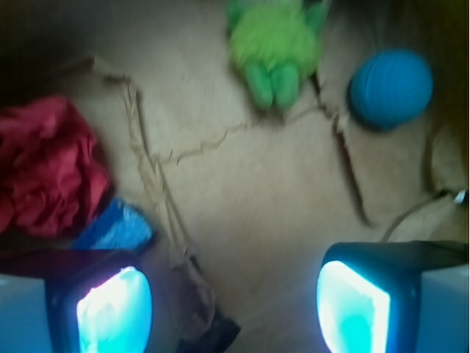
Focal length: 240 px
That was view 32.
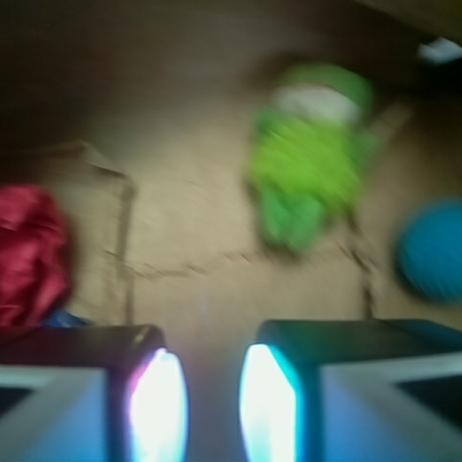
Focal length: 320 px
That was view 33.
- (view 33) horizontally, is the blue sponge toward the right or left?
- Right
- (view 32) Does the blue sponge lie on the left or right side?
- Left
